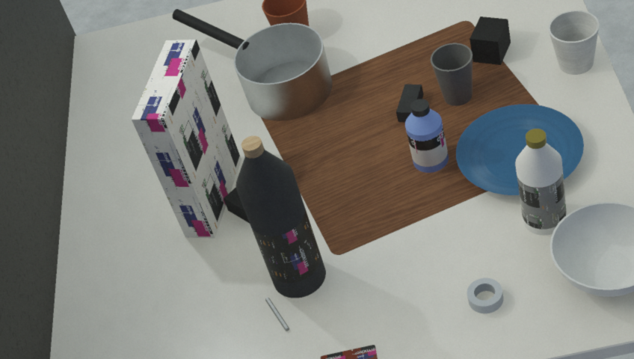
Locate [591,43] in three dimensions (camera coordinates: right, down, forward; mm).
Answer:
(477, -236, 1993)

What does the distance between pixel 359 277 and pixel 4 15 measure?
0.786m

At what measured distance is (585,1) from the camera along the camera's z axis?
11.371 feet

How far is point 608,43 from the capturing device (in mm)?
3319

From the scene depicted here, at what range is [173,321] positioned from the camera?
1.857 meters

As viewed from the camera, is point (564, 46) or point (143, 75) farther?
point (143, 75)

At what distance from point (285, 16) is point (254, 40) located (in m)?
0.074

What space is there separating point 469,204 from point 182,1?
223.6 centimetres

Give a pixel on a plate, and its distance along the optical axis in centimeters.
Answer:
(505, 140), 196.8 centimeters

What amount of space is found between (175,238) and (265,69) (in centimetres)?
42.6

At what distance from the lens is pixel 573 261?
1754 mm

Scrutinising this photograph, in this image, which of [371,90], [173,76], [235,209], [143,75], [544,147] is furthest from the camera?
[143,75]

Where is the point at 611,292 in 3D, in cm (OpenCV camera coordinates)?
(42.4, 16.2, 165.1)

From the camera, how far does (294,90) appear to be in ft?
6.807

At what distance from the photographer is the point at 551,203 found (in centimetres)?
176.2

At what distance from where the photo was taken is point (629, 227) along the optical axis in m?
1.756

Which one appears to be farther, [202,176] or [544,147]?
[202,176]

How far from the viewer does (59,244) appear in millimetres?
2033
